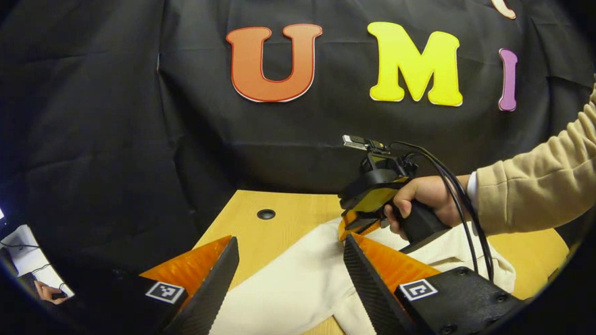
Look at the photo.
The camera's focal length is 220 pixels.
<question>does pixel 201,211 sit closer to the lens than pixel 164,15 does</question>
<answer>no</answer>
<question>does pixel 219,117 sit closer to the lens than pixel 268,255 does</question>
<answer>no</answer>
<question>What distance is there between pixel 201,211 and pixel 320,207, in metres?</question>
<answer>~0.497 m</answer>
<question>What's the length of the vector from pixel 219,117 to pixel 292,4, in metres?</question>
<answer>~0.493 m</answer>
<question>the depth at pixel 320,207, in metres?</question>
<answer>~0.644 m</answer>
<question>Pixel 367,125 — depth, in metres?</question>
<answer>~0.619 m</answer>
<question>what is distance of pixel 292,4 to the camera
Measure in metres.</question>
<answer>~0.500 m</answer>
